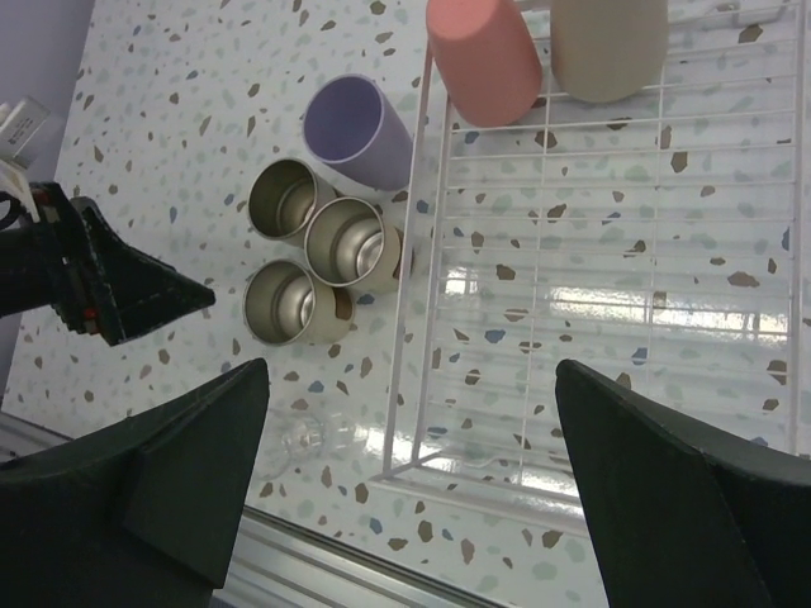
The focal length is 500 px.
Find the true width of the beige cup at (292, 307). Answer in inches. 3.9 in.
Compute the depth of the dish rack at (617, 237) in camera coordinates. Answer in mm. 416 mm.
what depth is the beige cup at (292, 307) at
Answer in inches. 19.5 in.
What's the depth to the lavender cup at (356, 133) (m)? 0.463 m.
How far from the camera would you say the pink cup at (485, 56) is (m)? 0.340 m.
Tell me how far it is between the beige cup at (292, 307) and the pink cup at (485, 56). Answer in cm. 28.7 cm.
